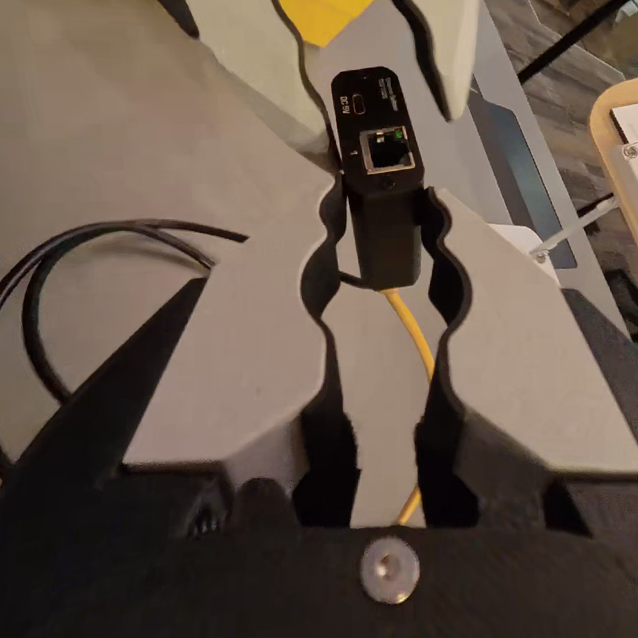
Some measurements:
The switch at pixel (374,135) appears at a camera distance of 130 mm.
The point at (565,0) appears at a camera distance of 3290 mm.
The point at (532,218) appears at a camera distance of 583 mm.
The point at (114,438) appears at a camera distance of 74 mm.
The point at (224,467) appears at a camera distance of 69 mm.
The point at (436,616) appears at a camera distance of 51 mm.
